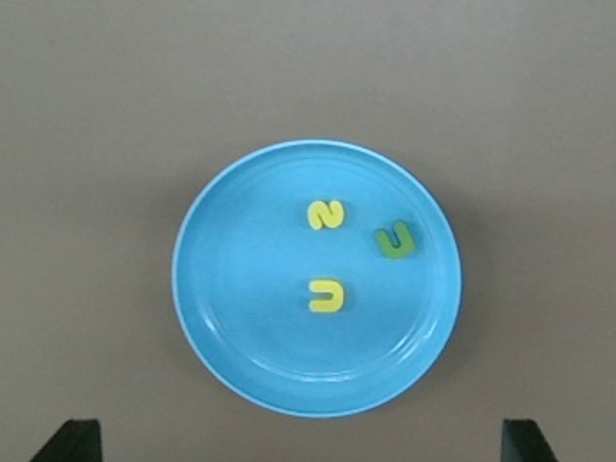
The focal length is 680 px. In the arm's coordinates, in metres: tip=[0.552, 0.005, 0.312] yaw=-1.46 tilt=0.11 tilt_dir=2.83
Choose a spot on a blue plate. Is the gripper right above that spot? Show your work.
Blue plate: pixel (319, 266)
Where the gripper would land: (352, 184)
Error right in the image ≈ -0.024 m
Error up in the image ≈ -0.060 m
Image right, in the arm's axes = (cos(yaw), sin(yaw)) = (cos(-1.46), sin(-1.46)) = (0.111, -0.994)
Image up, in the arm's axes = (-sin(yaw), cos(yaw)) = (0.994, 0.111)
Move = error right × image right + error up × image up = -0.024 × (0.111, -0.994) + (-0.060) × (0.994, 0.111) = (-0.062, 0.017) m
Target = tip + move = (0.552, 0.005) + (-0.062, 0.017) = (0.490, 0.022) m
Length of the move = √((-0.062)² + 0.017²) = 0.064 m
Lined up (within 0.02 m)? 0.064 ≥ 0.02, so no
